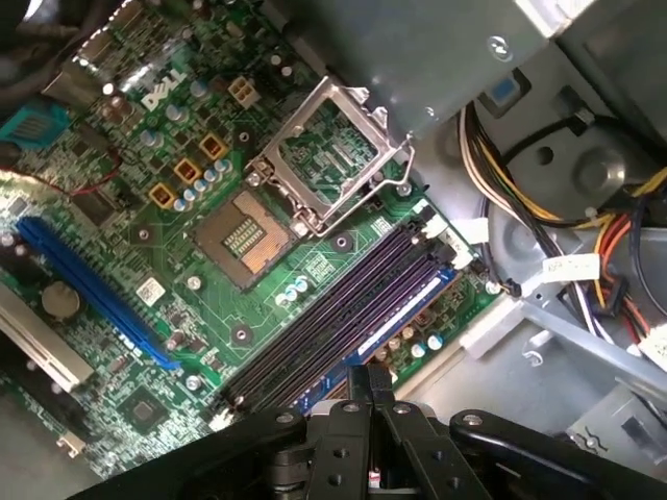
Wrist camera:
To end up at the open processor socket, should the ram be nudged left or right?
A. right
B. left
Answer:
B
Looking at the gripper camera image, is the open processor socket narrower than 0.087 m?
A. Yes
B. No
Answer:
A
